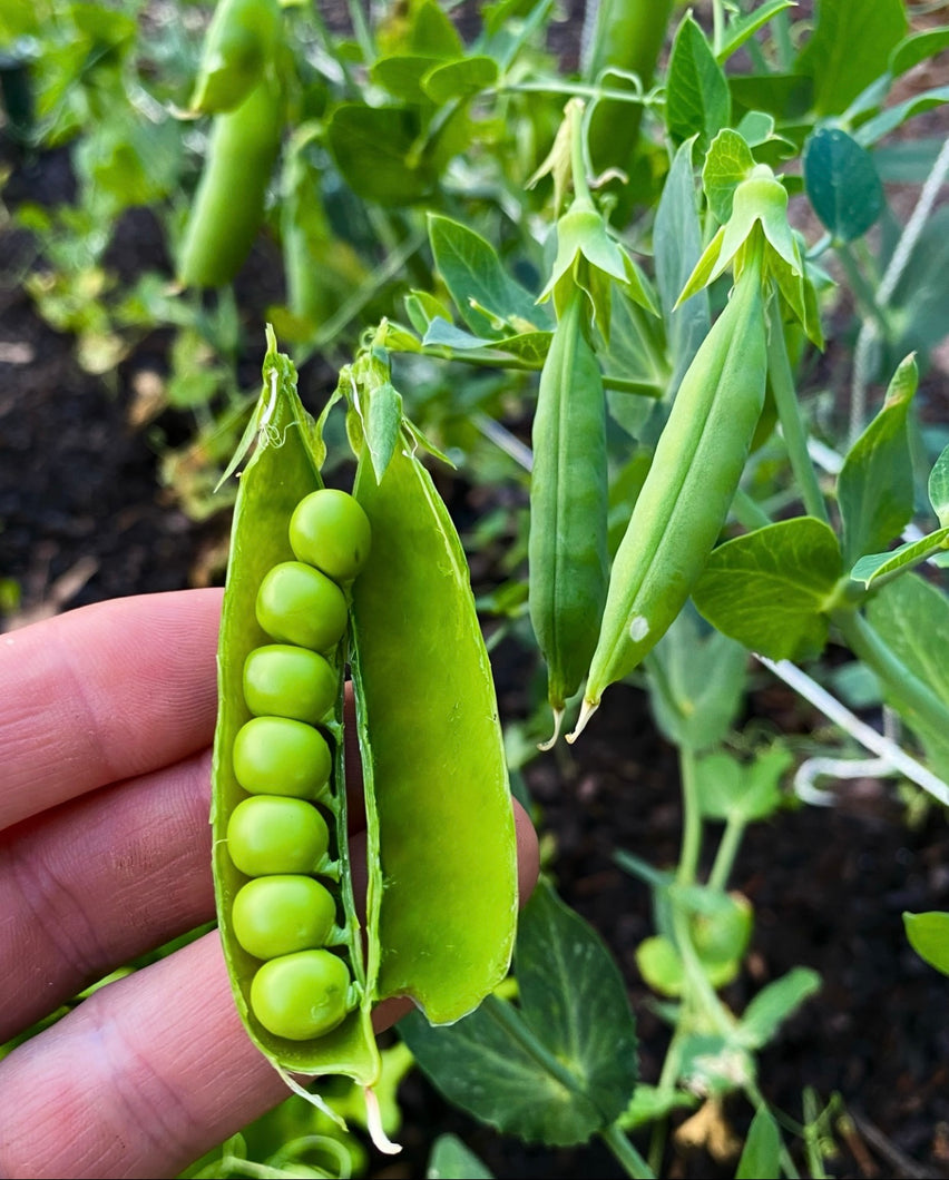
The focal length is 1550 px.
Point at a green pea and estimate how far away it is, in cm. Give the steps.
Position in the image: (282, 916)
Edge pixels: (232, 923), (335, 907)
Apparent size = √((335 - 232)² + (923 - 907)²) = 104 px
Real size ≈ 1.1 cm
Depth = focal length · real size / apparent size = 1550 · 1.1 / 104 = 16.4 cm
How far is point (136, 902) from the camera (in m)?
0.199
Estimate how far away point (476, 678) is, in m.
0.163
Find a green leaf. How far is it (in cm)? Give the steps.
Position in the image: (540, 1038)
Edge pixels: (496, 1127), (595, 933)
Apparent size = √((595 - 496)² + (1127 - 933)²) = 218 px
Real size ≈ 2.8 cm
Depth = focal length · real size / apparent size = 1550 · 2.8 / 218 = 19.9 cm
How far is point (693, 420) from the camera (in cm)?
14.2
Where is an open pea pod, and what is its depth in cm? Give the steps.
Position in the image: (241, 636)
Edge pixels: (271, 335), (312, 1073)
Apparent size = √((312 - 271)² + (1073 - 335)²) = 739 px
Real size ≈ 8.0 cm
Depth = focal length · real size / apparent size = 1550 · 8.0 / 739 = 16.8 cm
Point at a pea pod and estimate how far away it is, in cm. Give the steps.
Position in the image: (305, 753)
Edge pixels: (271, 334), (382, 1142)
Apparent size = √((382 - 271)² + (1142 - 334)²) = 816 px
Real size ≈ 8.8 cm
Depth = focal length · real size / apparent size = 1550 · 8.8 / 816 = 16.7 cm
